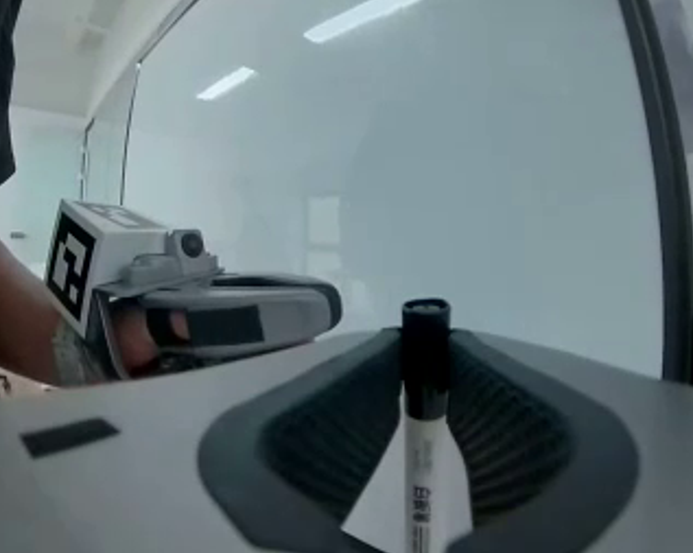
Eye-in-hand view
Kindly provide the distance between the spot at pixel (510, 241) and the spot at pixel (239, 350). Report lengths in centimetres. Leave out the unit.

19.1

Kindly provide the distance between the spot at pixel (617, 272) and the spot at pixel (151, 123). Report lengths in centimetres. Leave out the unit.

98.0

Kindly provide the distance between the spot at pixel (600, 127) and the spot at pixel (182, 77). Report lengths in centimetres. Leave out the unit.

78.1

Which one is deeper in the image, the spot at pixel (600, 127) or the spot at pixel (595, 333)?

spot at pixel (595, 333)

